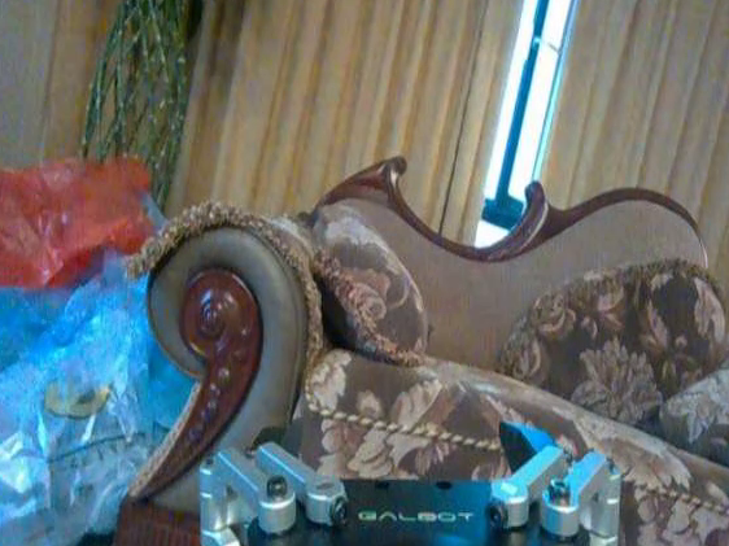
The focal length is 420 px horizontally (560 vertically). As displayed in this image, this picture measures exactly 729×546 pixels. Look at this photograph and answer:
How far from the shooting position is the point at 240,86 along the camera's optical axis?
84.02 inches

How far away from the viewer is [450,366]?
1188mm

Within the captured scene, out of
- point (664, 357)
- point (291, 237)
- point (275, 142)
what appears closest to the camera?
point (291, 237)

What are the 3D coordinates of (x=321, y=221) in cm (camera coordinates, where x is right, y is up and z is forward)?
(-13.5, 12.1, 132.8)

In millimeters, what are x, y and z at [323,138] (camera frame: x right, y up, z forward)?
(-203, 509, 2141)

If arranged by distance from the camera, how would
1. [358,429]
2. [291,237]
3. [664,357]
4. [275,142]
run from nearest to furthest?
[358,429] < [291,237] < [664,357] < [275,142]

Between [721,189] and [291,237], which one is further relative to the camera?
[721,189]

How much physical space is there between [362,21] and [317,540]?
227.1cm

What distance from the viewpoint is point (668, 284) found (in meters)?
1.437

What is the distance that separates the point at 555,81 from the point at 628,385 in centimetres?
136.8

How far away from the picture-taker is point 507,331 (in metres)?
1.554

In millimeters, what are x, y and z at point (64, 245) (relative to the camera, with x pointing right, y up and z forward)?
(-736, 49, 1050)

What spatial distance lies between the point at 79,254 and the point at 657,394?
5.689ft

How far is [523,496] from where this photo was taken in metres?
0.134

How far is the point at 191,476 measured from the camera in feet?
2.662

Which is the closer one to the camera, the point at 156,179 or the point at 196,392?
the point at 196,392

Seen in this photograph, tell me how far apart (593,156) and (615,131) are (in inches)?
6.20

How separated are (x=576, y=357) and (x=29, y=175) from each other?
167.0 centimetres

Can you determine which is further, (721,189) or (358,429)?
(721,189)

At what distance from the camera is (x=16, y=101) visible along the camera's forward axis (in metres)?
1.932

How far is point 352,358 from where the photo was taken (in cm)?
86.3

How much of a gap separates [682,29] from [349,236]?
2298 mm

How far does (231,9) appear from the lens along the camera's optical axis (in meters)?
2.166
